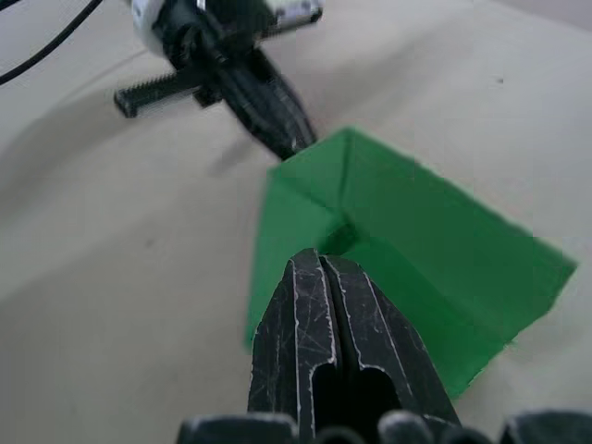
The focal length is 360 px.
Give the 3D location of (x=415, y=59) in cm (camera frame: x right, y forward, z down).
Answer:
(7.8, 23.8, -10.5)

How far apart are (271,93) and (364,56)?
9.9 cm

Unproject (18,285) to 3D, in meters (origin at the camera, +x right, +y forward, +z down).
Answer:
(-0.163, 0.211, 0.039)

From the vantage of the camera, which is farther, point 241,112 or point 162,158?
point 162,158

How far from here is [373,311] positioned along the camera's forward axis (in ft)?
0.226

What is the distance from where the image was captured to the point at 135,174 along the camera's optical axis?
0.242 meters

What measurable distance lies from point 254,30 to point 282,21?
3.4 centimetres

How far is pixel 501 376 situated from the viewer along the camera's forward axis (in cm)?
12.9

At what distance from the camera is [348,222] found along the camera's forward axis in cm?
15.7

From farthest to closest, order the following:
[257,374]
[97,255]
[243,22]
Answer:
[97,255] > [243,22] > [257,374]

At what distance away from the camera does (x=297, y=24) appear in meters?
0.216

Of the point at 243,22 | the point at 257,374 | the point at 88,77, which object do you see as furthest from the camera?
the point at 88,77

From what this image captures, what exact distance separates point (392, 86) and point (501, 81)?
0.062 meters

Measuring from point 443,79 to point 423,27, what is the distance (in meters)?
0.060

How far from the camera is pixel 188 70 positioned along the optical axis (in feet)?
0.588

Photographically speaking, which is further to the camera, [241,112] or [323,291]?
[241,112]

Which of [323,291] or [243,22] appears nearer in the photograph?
[323,291]

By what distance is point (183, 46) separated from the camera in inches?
7.45

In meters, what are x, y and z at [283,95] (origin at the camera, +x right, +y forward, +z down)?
(-0.007, 0.191, -0.065)

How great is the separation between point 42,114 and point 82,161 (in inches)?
3.68

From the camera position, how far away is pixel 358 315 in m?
0.067

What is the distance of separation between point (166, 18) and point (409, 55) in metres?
0.153

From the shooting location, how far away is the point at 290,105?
19.0 cm
